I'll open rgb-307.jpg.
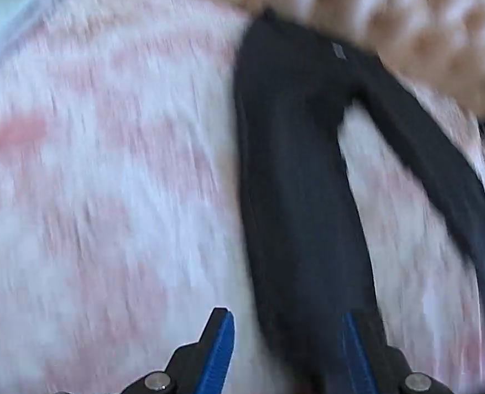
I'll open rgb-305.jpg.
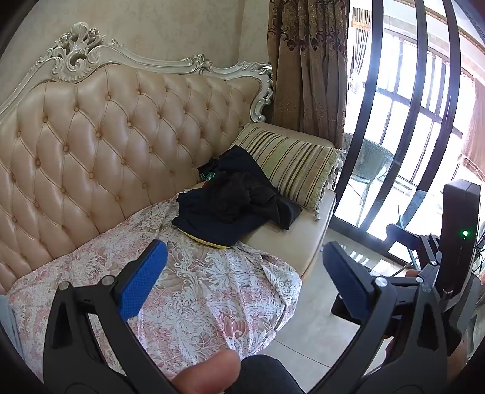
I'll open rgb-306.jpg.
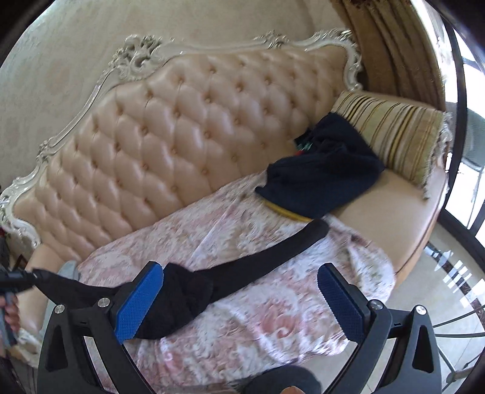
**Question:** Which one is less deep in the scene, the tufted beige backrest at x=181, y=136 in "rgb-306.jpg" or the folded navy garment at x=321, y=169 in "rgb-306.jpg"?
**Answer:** The folded navy garment.

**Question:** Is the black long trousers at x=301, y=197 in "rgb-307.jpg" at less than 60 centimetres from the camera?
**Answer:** Yes.

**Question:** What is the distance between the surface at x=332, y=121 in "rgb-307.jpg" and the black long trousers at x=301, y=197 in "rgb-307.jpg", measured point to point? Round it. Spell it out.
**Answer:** Sixteen centimetres.

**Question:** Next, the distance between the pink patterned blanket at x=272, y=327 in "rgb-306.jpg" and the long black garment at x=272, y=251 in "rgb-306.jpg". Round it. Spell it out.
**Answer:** Sixteen centimetres.

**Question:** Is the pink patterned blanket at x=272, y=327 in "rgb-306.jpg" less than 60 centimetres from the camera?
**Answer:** Yes.

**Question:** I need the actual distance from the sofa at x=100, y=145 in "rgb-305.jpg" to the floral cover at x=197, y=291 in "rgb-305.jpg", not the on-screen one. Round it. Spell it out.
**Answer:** Fifty-seven centimetres.

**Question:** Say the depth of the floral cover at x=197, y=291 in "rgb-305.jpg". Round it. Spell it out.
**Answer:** Forty-one centimetres.

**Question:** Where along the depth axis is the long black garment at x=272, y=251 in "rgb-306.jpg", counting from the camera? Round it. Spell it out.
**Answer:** Thirty-seven centimetres.

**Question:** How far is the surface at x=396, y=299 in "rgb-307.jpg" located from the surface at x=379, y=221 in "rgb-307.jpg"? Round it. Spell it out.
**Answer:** Eight centimetres.

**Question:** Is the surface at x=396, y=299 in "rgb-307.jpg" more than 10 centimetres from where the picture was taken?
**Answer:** Yes.

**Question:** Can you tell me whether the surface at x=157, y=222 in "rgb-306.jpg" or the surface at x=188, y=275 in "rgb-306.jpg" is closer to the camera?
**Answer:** The surface at x=188, y=275 in "rgb-306.jpg".

